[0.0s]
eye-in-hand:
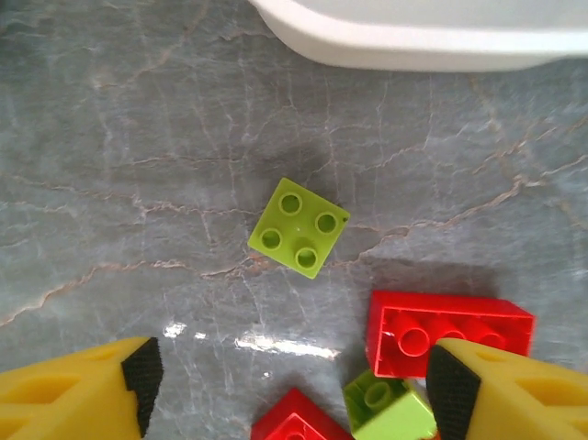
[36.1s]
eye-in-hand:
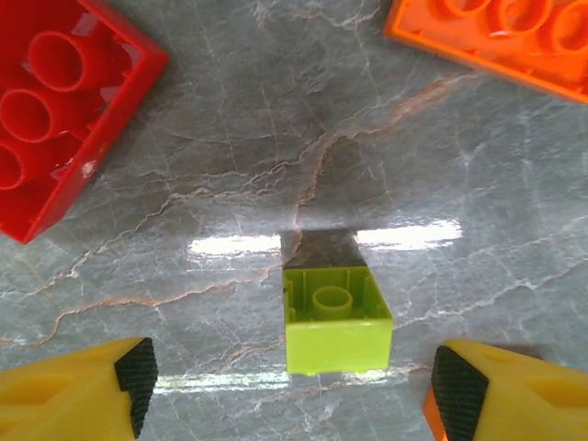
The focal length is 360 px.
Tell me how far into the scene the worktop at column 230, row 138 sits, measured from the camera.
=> The camera depth at the worktop at column 230, row 138 is 0.113 meters.
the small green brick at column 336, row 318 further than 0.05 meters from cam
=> yes
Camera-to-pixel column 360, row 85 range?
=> The camera sees pixel column 360, row 85 at a depth of 0.109 meters.
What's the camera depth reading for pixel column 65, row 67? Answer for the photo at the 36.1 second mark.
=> From the lens, pixel column 65, row 67 is about 0.085 meters away.
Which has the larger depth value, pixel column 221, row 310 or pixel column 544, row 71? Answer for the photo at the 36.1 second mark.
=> Looking at pixel column 221, row 310 and pixel column 544, row 71, the one further back is pixel column 221, row 310.
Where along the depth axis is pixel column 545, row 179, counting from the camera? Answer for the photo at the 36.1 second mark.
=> Pixel column 545, row 179 sits 0.123 meters from the camera.
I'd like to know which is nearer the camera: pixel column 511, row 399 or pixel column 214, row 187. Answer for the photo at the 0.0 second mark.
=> Pixel column 511, row 399 and pixel column 214, row 187 differ in depth, and the closer of them is pixel column 511, row 399.
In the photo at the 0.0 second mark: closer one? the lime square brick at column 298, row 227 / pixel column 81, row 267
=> Between pixel column 81, row 267 and the lime square brick at column 298, row 227, the nearer to the camera turns out to be the lime square brick at column 298, row 227.
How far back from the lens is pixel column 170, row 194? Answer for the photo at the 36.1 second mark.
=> The camera's distance to pixel column 170, row 194 comes out to 0.120 meters.
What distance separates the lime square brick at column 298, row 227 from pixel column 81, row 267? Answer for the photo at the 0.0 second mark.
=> Between the lime square brick at column 298, row 227 and pixel column 81, row 267, the distance is 0.106 meters.
